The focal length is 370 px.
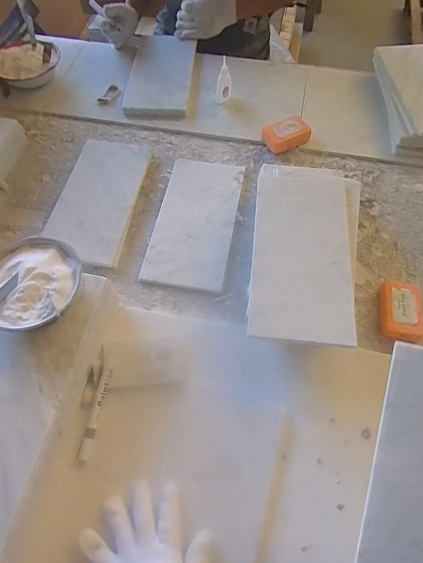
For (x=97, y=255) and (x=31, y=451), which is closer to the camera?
(x=31, y=451)

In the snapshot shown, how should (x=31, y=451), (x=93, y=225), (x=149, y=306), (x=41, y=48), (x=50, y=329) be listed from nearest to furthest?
(x=31, y=451)
(x=50, y=329)
(x=149, y=306)
(x=93, y=225)
(x=41, y=48)

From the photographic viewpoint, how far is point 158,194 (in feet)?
2.506

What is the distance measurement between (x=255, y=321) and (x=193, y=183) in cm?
35.4

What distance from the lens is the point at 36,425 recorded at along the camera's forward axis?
473 mm

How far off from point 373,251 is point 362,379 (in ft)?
0.850

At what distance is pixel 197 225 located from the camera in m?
0.705

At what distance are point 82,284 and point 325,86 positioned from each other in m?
0.754

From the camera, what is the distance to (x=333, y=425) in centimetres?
53.7

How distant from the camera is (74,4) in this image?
1.849 meters

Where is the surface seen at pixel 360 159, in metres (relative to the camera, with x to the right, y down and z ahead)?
(0.326, -0.267, 0.804)

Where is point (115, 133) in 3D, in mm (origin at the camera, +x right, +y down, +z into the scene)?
(-217, -336, 836)

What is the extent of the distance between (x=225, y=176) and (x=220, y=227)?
0.125 m

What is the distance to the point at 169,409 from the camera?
0.534 metres

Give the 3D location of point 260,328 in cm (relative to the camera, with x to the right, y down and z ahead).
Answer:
(6.9, 6.7, 52.2)

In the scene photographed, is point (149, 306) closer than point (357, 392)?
No

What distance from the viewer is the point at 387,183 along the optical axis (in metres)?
0.772

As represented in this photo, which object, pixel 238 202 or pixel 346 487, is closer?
pixel 346 487

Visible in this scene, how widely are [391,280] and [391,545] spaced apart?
1.391 ft

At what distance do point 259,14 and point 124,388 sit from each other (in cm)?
103.7

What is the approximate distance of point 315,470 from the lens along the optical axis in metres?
0.513

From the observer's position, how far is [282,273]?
560mm

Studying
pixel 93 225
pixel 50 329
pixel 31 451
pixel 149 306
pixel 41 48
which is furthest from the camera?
pixel 41 48
